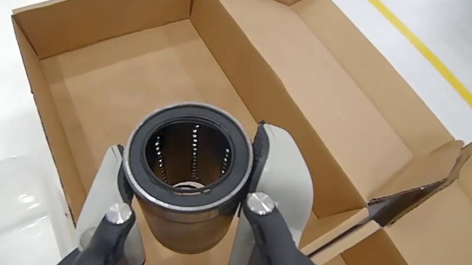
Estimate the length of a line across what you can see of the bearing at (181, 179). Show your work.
Actual span ≈ 5.1 cm
Endpoints: (138, 200), (252, 147)
Span in pixels = √((252 − 138)² + (200 − 147)²) = 126 px
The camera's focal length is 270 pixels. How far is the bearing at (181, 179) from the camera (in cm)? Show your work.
Distance from the camera = focal length × actual span / span in pixels = 270 × 5.1 / 126 = 10.9 cm
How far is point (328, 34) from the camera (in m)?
0.407
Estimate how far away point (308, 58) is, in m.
0.328
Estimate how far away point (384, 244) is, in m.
0.206
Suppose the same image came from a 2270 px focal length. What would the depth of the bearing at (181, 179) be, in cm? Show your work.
Distance from the camera = focal length × actual span / span in pixels = 2270 × 5.1 / 126 = 91.9 cm
